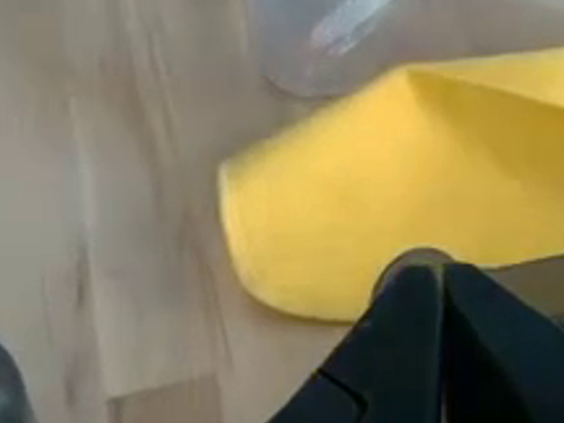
Q: Report the point-to-point distance between the yellow cloth at pixel (484, 176) and point (19, 309). Answer in centimetres.
A: 18.2 centimeters.
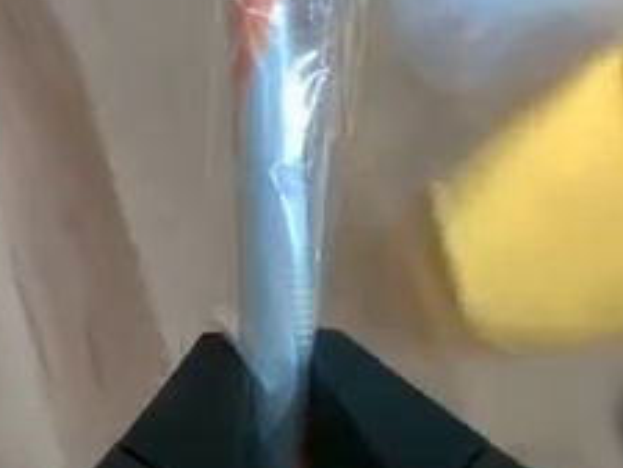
Q: Report the point-to-point distance between point (283, 366) and point (150, 286). Answer in centimetres.
A: 22.2 centimeters.
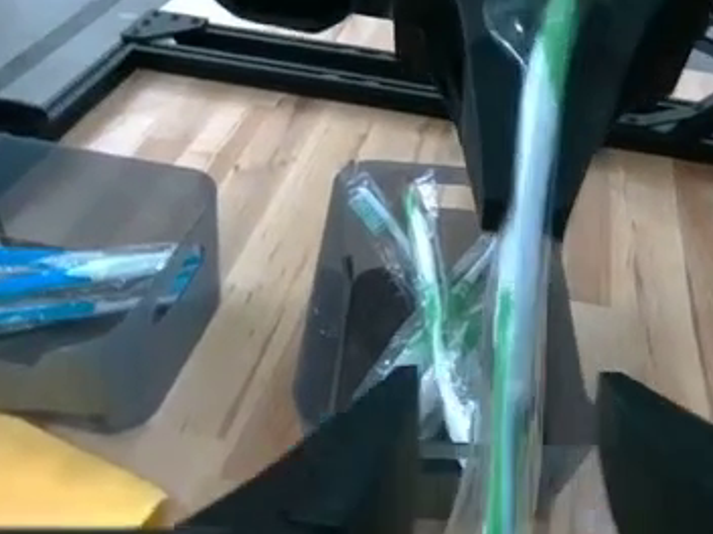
Q: Report the point-to-point distance between the green toothbrush at pixel (515, 292) and point (167, 446). Answer in centimetres.
A: 29.1 centimeters.
